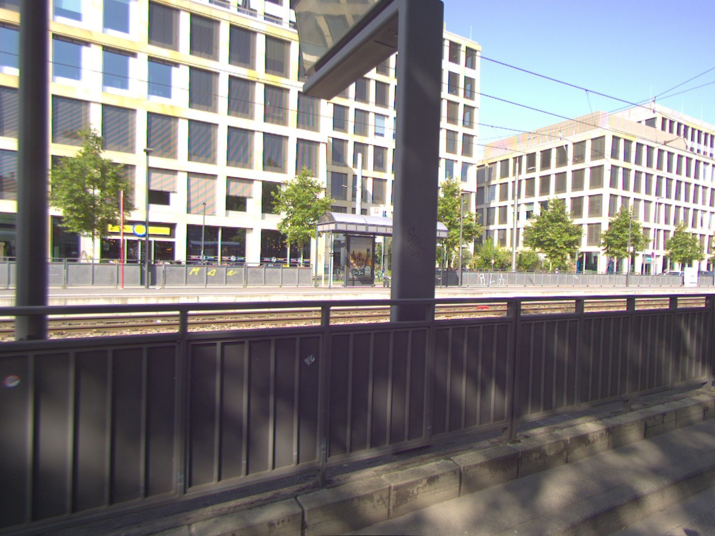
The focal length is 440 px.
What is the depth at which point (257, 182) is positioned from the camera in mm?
35349

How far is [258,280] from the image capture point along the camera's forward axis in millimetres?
17374

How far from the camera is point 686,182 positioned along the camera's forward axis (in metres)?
67.6

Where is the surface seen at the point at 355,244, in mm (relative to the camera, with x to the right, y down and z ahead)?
(-61, -974, 19281)

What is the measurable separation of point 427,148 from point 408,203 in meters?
0.36

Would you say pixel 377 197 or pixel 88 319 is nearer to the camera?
pixel 88 319

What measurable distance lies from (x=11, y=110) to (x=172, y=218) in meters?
33.0

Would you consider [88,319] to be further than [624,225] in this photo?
No

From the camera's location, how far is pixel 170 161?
106 ft

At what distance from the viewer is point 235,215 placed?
34.5 m

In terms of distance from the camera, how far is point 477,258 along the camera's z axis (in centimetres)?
4757

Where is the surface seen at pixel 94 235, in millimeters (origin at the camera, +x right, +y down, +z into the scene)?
(-17653, -2083, 30256)

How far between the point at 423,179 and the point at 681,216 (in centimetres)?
8236

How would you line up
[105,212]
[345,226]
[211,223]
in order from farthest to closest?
[211,223] > [105,212] > [345,226]

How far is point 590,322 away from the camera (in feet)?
27.1

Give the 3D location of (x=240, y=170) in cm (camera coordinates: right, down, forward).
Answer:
(-912, -728, 3461)

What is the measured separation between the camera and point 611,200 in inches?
2304

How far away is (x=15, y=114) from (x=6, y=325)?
9.49 meters

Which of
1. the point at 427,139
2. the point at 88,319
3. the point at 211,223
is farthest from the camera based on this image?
the point at 211,223

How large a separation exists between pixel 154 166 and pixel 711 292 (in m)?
37.8

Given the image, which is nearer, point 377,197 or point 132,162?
point 132,162

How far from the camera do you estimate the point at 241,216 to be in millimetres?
34769

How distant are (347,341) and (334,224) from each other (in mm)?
11399
